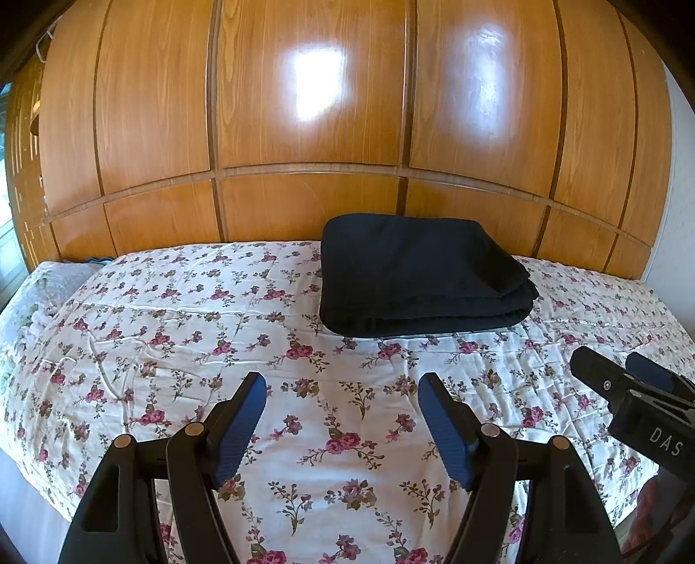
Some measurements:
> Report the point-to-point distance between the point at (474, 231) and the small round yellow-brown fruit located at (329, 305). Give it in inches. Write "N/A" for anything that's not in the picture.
N/A
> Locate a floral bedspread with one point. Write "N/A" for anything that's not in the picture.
(173, 330)
